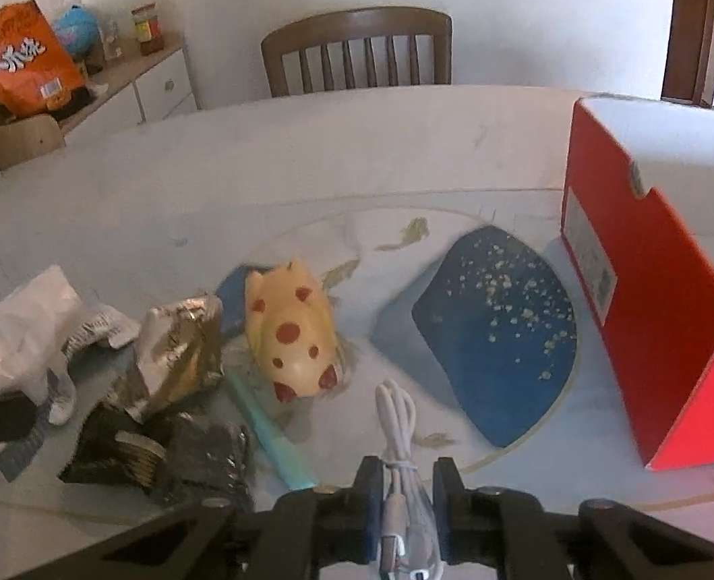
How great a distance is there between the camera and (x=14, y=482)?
251mm

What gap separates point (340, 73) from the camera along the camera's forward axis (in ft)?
3.96

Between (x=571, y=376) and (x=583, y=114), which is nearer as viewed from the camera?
(x=571, y=376)

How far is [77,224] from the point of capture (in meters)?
0.50

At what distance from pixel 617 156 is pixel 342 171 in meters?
0.28

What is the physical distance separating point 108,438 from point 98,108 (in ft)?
2.75

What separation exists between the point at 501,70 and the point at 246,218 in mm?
1051

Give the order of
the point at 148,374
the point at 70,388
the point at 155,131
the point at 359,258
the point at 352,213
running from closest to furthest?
1. the point at 148,374
2. the point at 70,388
3. the point at 359,258
4. the point at 352,213
5. the point at 155,131

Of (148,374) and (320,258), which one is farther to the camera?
(320,258)

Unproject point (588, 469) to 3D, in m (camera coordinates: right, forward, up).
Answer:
(0.112, 0.215, -0.086)

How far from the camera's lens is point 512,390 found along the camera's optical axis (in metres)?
0.26

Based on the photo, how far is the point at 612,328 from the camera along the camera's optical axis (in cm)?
25.9

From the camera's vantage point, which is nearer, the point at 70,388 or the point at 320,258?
the point at 70,388

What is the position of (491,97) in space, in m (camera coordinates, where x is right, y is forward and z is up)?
(0.166, 0.599, 0.251)

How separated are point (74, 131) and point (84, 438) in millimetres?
745

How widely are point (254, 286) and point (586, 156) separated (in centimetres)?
21.5

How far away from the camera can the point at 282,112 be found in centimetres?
62.9

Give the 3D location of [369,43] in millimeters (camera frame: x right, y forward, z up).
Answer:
(18, 1160, 622)

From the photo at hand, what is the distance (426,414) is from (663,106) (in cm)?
26.1

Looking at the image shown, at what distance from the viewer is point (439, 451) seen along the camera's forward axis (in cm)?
23.6

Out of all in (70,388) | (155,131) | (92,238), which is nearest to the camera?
(70,388)

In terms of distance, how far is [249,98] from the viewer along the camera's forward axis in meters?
1.32

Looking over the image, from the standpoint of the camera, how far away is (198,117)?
67.8cm
